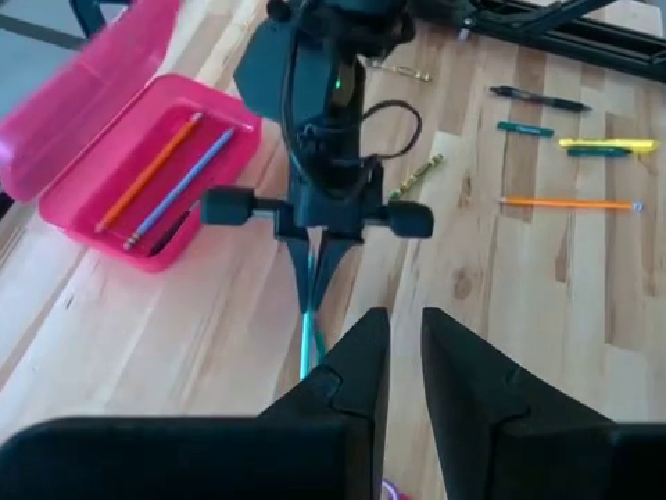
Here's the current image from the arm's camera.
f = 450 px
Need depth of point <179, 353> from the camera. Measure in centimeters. 42.6 cm.
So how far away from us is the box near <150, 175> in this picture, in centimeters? 50.2 cm.
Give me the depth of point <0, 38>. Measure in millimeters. 1789 mm.
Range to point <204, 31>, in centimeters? 62.3 cm.
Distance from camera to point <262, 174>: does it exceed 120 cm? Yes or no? No.
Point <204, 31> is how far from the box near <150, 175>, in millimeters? 249 mm.
